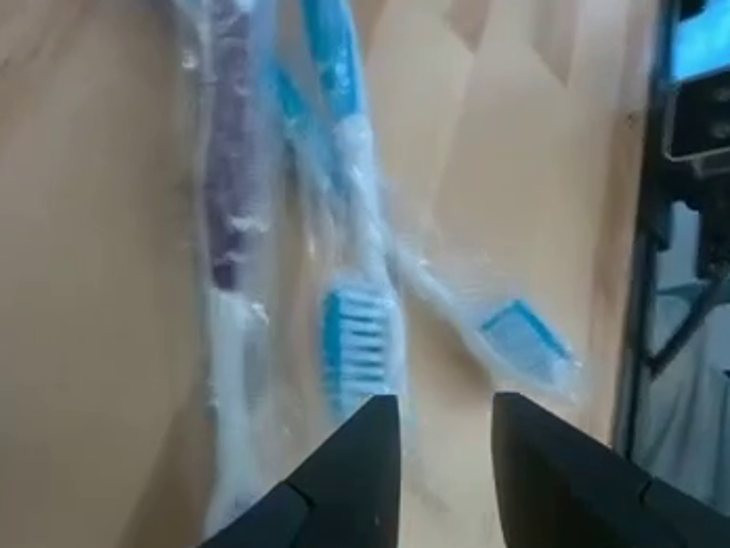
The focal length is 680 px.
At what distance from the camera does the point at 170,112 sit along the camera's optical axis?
0.13 metres

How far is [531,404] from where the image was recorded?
0.10 m

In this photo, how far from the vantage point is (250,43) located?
124mm

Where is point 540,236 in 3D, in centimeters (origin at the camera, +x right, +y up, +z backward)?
(5.4, 1.2, -20.8)

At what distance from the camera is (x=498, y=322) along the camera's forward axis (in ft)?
0.53

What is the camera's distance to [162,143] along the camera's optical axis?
0.13 metres

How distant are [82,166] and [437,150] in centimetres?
9.4

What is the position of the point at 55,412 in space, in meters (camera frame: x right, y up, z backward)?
(-0.048, -0.021, -0.106)

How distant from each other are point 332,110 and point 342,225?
23mm

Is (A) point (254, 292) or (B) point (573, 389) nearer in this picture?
(A) point (254, 292)

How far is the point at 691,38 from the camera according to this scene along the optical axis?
0.34 m

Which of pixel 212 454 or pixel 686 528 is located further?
pixel 212 454

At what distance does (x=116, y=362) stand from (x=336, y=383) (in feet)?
0.12

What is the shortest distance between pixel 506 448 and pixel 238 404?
50 mm

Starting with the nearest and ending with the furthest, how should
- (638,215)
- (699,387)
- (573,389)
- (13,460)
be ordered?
(13,460), (573,389), (638,215), (699,387)

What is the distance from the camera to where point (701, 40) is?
0.34m

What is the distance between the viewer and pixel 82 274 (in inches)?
4.42

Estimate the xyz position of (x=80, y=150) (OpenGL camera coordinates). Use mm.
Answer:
(-48, 21, -116)

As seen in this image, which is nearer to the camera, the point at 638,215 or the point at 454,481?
the point at 454,481

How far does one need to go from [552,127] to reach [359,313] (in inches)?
5.12

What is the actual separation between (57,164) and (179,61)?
0.109 ft

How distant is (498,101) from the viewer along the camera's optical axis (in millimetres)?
205

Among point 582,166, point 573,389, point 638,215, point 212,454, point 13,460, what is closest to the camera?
point 13,460
